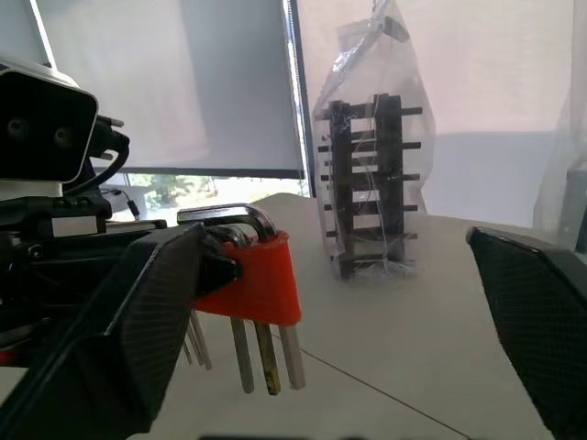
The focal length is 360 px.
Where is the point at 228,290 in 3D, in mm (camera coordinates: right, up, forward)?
(-19, -23, 117)

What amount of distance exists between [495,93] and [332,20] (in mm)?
379

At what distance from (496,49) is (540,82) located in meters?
0.093

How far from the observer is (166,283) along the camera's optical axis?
0.244 feet

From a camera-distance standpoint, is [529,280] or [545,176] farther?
[545,176]

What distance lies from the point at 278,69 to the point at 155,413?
949mm

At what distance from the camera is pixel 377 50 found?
0.373 m

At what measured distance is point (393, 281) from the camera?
0.411 metres

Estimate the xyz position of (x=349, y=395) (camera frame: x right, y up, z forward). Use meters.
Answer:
(0.046, -0.132, 0.268)

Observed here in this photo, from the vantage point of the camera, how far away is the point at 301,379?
0.140 metres

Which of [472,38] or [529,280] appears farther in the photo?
[472,38]

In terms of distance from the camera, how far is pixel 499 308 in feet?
0.286

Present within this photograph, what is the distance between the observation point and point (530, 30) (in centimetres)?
58.1

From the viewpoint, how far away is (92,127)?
0.151m

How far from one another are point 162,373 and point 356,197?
1.257 ft

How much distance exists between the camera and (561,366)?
0.066 m

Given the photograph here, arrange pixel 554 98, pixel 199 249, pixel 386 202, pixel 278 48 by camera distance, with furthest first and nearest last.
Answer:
pixel 278 48
pixel 554 98
pixel 386 202
pixel 199 249
